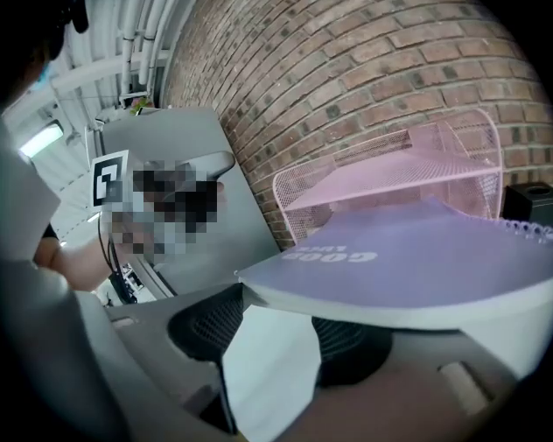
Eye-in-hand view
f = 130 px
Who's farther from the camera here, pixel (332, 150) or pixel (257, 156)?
pixel (257, 156)
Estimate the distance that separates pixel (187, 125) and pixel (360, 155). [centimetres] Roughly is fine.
64 centimeters
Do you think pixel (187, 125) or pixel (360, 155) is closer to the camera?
pixel (360, 155)
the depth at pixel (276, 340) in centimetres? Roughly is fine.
36 centimeters
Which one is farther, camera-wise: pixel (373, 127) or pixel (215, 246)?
pixel (215, 246)
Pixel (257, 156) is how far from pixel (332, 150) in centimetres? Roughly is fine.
33 centimeters
